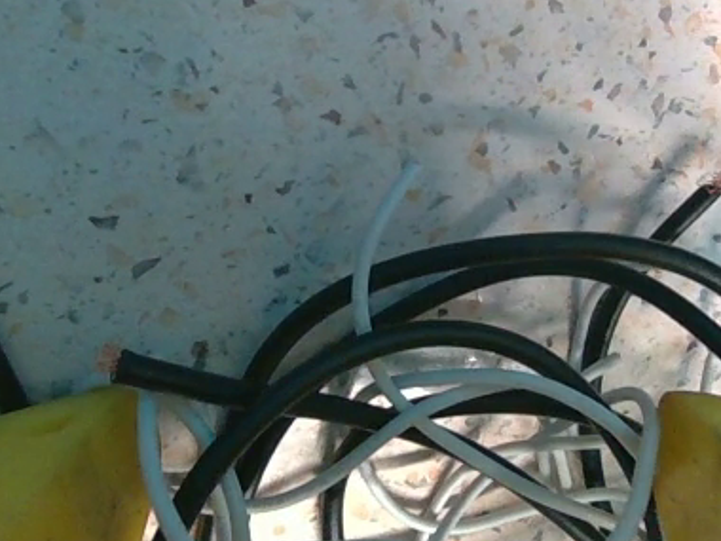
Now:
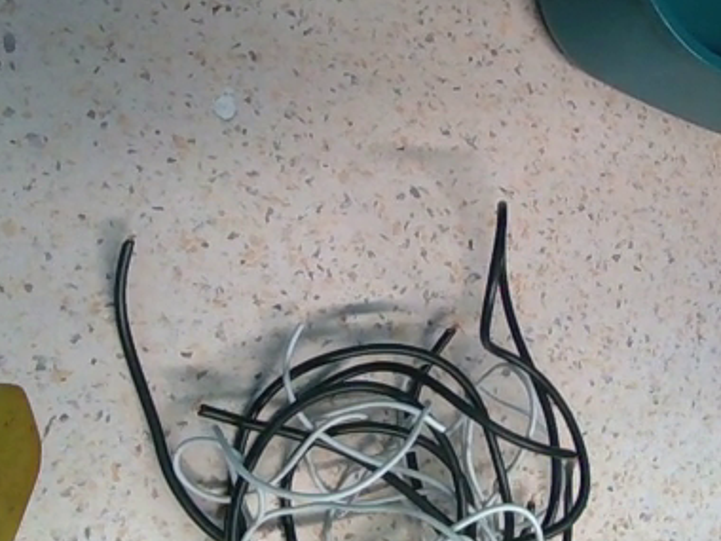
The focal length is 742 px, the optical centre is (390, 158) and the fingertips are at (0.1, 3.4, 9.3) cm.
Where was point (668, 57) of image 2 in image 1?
out of view
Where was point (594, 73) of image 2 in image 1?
out of view
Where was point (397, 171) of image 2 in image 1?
out of view
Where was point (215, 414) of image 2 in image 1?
[150, 373]
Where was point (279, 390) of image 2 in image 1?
[333, 312]
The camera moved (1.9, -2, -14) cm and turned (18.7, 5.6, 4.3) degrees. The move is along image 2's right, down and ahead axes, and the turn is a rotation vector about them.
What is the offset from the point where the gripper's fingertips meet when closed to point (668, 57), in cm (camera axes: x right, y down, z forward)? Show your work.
Match in image 1: out of view, so can't triangulate
Depth by eye ≈ 25.7 cm
Right of the camera = (x - centre x) · depth / focal length = (668 - 390) · 25.7 / 742 = 9.6 cm
Down from the camera = (y - centre y) · depth / focal length = (57 - 158) · 25.7 / 742 = -3.5 cm
From the fingertips = (right, down, depth) - fingertips = (9.6, -3.5, 25.7) - (0.1, 3.4, 9.3) = (9.5, -6.9, 16.4) cm
Would closing now pinch that exact spot? no
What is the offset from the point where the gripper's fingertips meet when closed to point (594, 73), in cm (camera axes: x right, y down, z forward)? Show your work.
Match in image 1: out of view, so can't triangulate
Depth by eye ≈ 29.5 cm
Right of the camera = (x - centre x) · depth / focal length = (594 - 390) · 29.5 / 742 = 8.1 cm
Down from the camera = (y - centre y) · depth / focal length = (73 - 158) · 29.5 / 742 = -3.4 cm
From the fingertips = (right, down, depth) - fingertips = (8.1, -3.4, 29.5) - (0.1, 3.4, 9.3) = (8.0, -6.8, 20.2) cm
Would closing now pinch that exact spot? no
